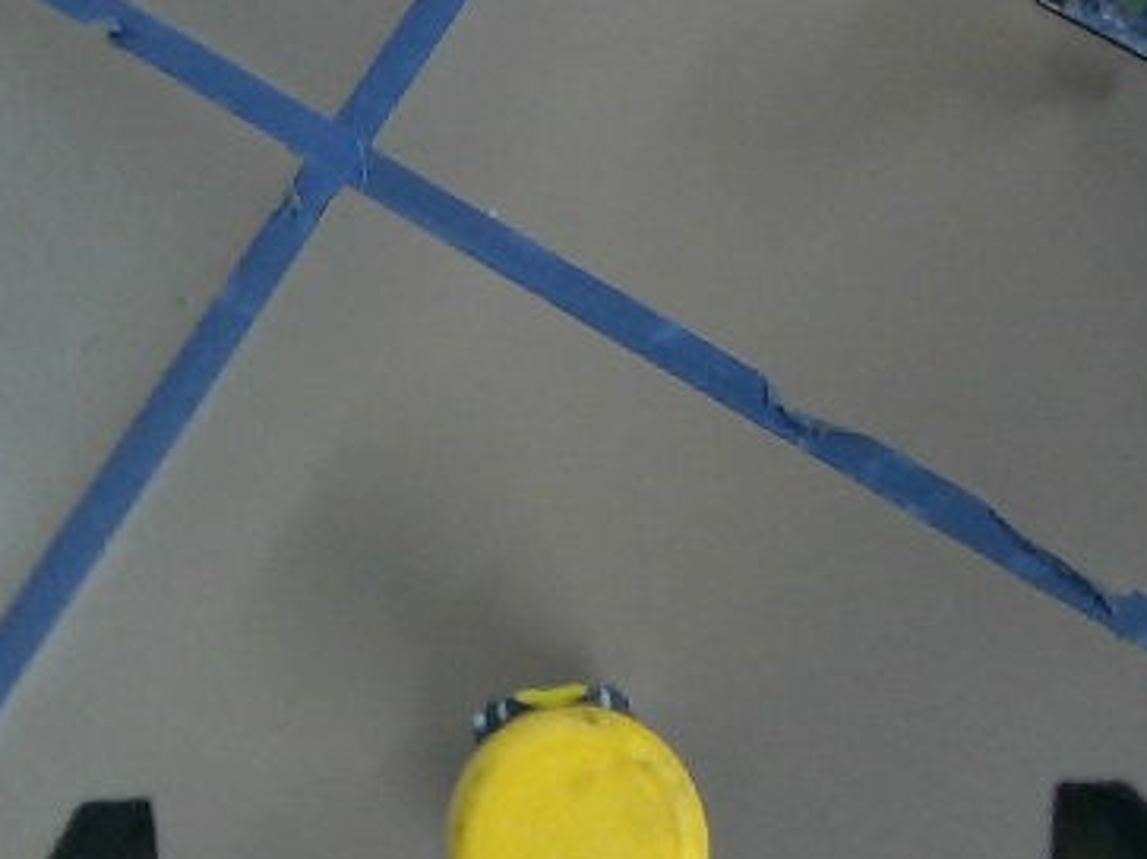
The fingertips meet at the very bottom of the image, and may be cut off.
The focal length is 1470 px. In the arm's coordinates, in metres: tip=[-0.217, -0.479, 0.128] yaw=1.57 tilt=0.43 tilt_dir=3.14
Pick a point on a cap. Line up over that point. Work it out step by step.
Cap: at (576, 832)
Spot straight below the gripper: (573, 813)
Gap right in the image ≈ 0.000 m
Gap up in the image ≈ -0.003 m
Image right, in the arm's axes = (cos(yaw), sin(yaw)) = (cos(1.57), sin(1.57)) = (0.001, 1.000)
Image up, in the arm's axes = (-sin(yaw), cos(yaw)) = (-1.000, 0.001)
Move = gap right × image right + gap up × image up = 0.000 × (0.001, 1.000) + (-0.003) × (-1.000, 0.001) = (0.003, 0.000) m
Target = tip + move = (-0.217, -0.479) + (0.003, 0.000) = (-0.214, -0.479) m
Length of the move = √(0.003² + 0.000²) = 0.003 m
Lined up already (within 0.02 m)? 0.003 < 0.02, so yes
